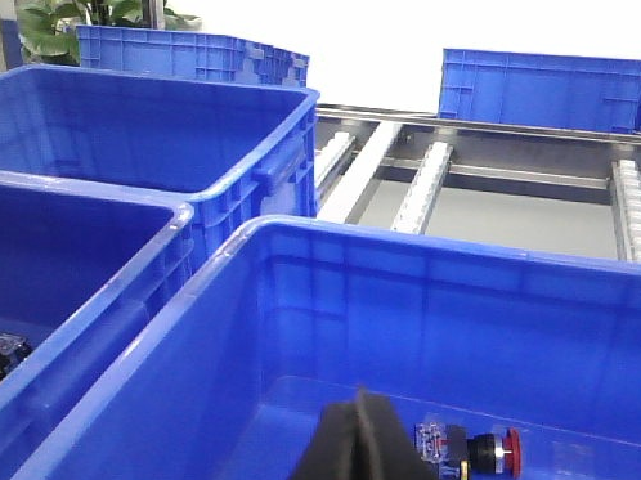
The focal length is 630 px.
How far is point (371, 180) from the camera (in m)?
0.95
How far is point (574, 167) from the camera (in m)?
1.08
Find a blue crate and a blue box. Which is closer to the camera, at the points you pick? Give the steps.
Blue crate: at (496, 88), depth ≈ 143.0 cm
Blue box: at (70, 269), depth ≈ 58.7 cm
Depths: 58.7 < 143.0
Closer to the camera: blue box
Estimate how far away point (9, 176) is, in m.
0.57
